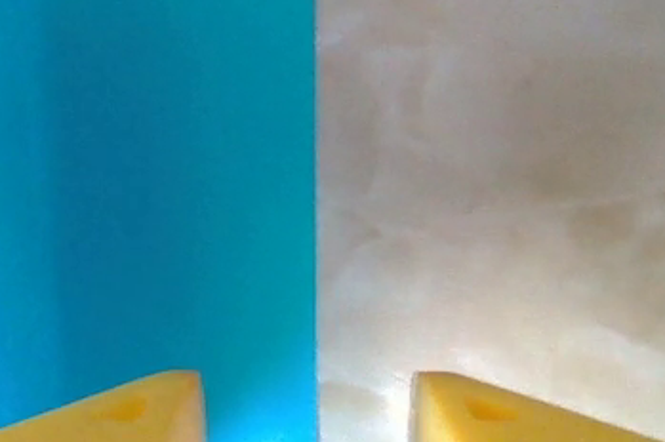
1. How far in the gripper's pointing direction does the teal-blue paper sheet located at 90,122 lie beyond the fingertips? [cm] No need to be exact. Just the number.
9
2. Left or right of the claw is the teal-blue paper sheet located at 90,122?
left
